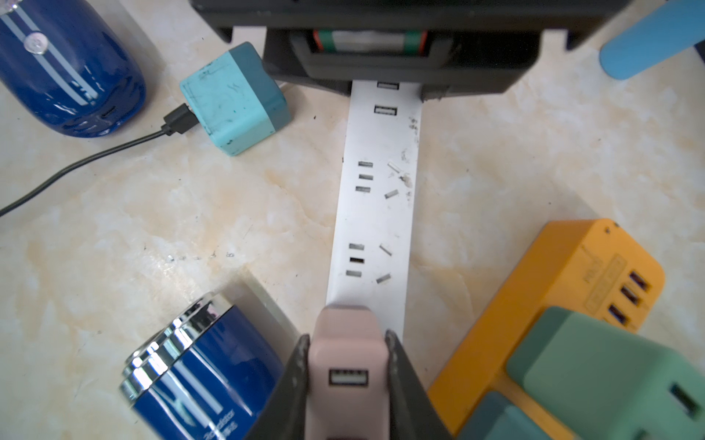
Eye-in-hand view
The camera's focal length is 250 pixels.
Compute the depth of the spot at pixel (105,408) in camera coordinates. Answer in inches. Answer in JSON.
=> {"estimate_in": 5}
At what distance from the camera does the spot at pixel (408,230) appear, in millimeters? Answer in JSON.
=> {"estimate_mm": 127}
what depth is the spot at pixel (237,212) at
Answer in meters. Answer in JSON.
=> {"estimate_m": 0.15}
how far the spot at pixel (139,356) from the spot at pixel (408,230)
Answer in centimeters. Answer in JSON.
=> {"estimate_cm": 14}
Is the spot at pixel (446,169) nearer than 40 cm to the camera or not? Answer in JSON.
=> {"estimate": true}
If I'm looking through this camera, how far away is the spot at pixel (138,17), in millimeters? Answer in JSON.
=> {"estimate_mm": 156}
